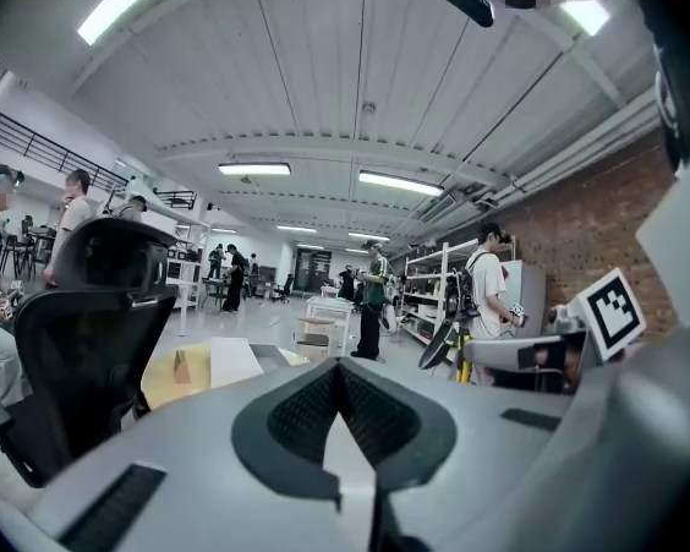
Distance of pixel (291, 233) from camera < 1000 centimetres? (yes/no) yes
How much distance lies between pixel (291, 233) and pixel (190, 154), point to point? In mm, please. 3222 millimetres
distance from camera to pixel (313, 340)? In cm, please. 193.5 centimetres
